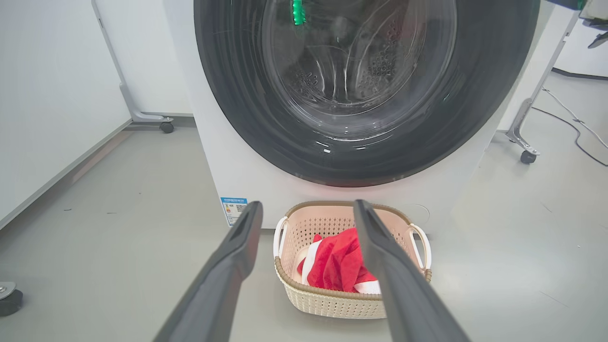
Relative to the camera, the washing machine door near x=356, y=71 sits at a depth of 0.417 m.
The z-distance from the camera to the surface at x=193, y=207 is 0.684 m.
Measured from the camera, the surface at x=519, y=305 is 0.464 m away.
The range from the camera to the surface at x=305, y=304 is 0.385 m.
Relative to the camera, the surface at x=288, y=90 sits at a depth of 0.426 m.
